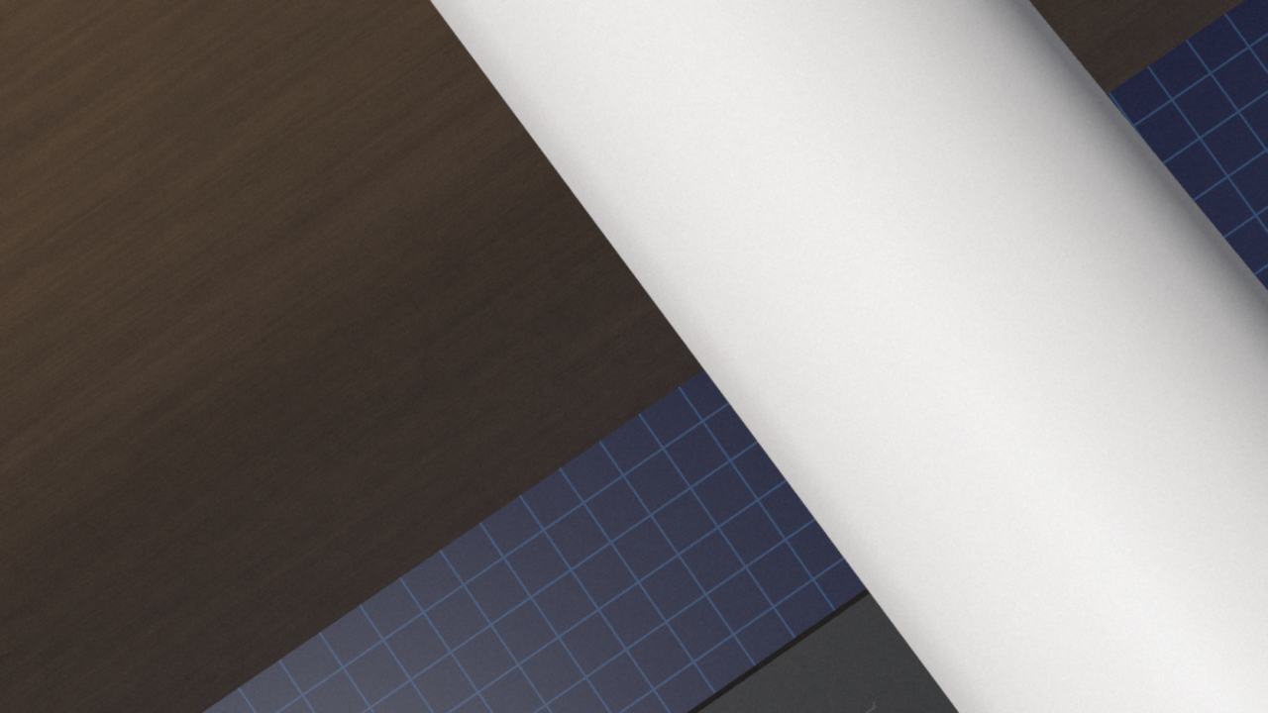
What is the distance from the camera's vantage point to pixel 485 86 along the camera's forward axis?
1155 millimetres

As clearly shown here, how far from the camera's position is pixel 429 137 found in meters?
1.169

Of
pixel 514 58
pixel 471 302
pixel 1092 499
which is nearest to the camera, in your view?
pixel 1092 499

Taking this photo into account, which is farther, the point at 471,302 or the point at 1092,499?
the point at 471,302

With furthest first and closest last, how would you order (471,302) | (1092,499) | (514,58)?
(471,302), (514,58), (1092,499)

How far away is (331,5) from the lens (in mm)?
962

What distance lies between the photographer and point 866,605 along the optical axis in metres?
1.181

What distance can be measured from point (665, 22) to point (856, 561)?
76 mm

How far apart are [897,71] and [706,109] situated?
0.085 feet

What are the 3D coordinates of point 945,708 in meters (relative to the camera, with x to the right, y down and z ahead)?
(0.095, 0.108, 1.177)

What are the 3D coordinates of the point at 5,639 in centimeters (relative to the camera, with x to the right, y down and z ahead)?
(-24.5, 11.0, 150.2)

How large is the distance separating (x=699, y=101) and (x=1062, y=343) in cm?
6.0

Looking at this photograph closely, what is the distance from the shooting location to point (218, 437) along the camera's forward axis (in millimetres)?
1398

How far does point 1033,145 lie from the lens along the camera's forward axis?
0.498 metres

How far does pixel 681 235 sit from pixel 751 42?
1.09 inches

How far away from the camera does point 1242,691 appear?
46.5 cm

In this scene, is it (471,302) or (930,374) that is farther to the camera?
(471,302)

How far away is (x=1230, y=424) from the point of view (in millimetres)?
479

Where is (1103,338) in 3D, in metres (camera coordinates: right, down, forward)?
(0.059, -0.002, 0.483)

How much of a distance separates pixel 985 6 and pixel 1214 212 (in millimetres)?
1669

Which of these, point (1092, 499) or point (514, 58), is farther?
point (514, 58)

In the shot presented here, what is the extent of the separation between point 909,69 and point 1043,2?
1.220m

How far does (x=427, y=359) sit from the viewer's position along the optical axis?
5.029 ft
